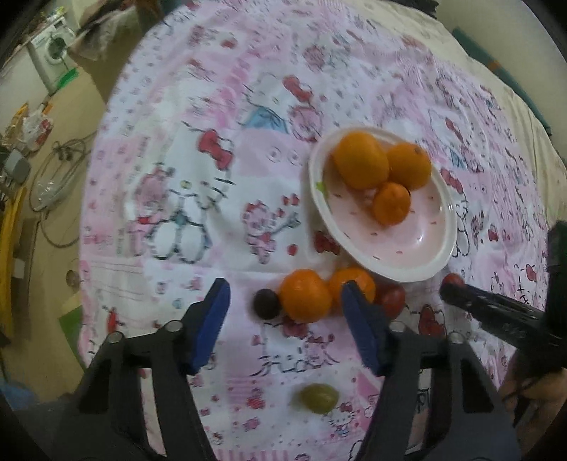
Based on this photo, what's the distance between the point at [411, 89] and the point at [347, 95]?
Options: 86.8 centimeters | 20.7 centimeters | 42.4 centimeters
20.7 centimeters
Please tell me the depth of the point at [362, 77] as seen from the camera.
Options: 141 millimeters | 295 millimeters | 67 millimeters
295 millimeters
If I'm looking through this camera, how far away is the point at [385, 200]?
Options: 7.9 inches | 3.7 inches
7.9 inches
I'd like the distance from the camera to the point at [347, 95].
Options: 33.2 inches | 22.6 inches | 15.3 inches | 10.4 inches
10.4 inches
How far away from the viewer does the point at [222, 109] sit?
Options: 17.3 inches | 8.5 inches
8.5 inches
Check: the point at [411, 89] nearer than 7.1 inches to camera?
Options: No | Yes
No
